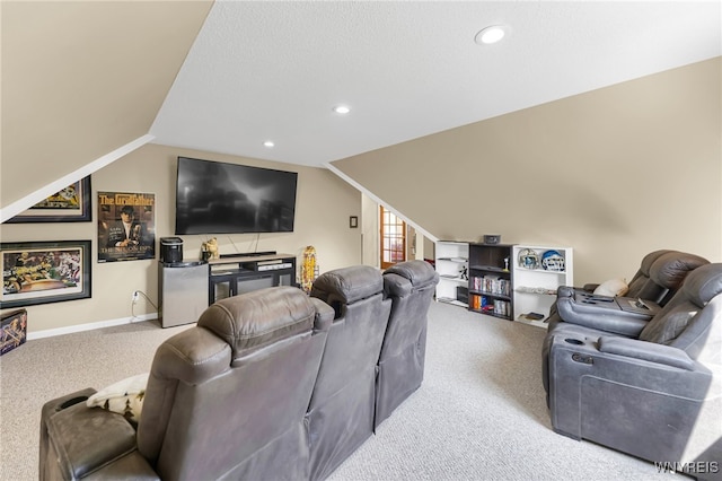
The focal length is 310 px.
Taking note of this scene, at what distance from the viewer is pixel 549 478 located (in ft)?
5.38

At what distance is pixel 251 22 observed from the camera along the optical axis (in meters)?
1.81

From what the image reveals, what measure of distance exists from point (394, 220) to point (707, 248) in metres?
6.41

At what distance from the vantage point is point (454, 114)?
131 inches

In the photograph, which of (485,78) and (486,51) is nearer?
(486,51)

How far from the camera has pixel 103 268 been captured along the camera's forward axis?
12.8 ft

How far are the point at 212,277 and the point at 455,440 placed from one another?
11.8ft

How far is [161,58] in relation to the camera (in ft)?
6.36

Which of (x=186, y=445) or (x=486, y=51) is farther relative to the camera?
(x=486, y=51)

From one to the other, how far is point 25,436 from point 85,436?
160cm

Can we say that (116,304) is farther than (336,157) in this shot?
No

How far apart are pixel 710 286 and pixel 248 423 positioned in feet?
8.23

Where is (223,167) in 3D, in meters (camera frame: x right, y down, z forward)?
(-2.04, -1.08, 4.60)

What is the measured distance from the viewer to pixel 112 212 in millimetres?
3912

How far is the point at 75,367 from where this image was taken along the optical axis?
2.84 metres

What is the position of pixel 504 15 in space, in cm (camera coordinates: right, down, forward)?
(83, -130, 179)

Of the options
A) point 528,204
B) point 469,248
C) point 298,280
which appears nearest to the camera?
point 528,204

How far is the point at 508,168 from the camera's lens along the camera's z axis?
364 cm

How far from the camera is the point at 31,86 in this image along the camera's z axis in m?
1.26

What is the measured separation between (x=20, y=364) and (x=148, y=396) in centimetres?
323

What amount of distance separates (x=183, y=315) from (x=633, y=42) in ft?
16.9

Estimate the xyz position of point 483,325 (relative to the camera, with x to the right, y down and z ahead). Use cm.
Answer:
(158, 110, 399)

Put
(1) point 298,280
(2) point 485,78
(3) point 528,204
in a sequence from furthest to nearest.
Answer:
(1) point 298,280
(3) point 528,204
(2) point 485,78
